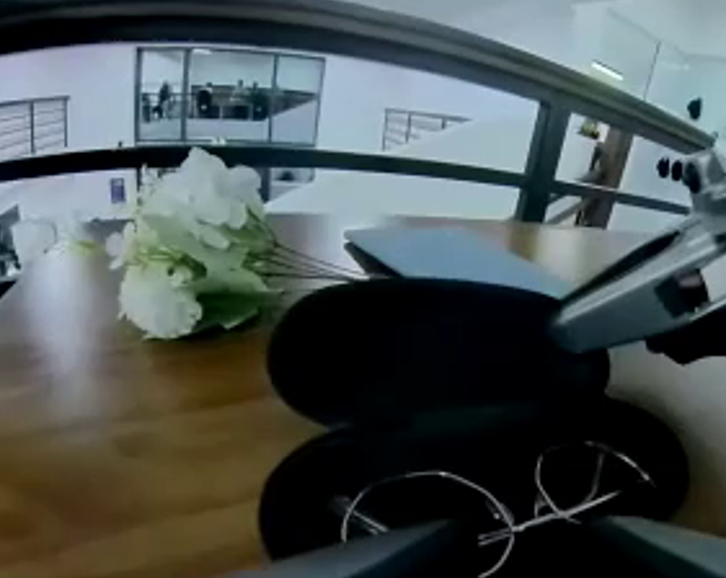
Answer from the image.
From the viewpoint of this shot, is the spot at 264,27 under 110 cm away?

yep

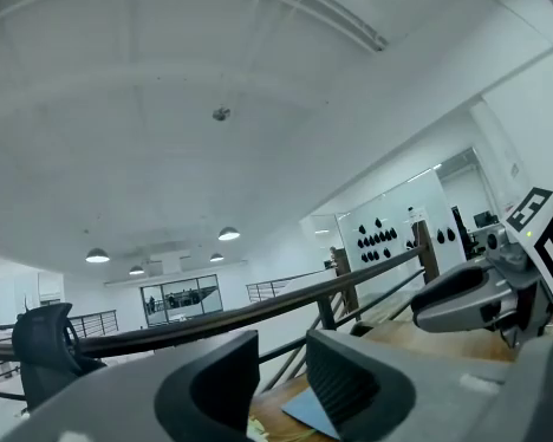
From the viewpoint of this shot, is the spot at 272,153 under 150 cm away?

nope

